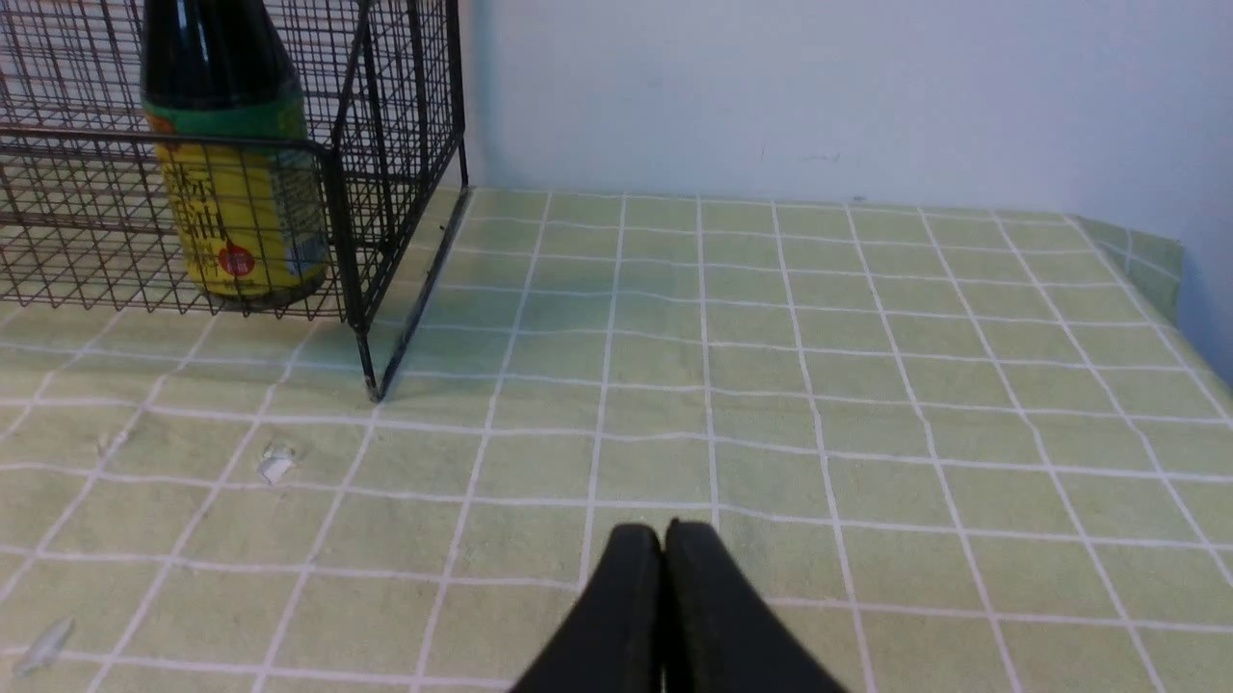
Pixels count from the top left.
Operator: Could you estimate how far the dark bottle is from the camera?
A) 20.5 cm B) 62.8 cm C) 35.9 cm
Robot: C) 35.9 cm
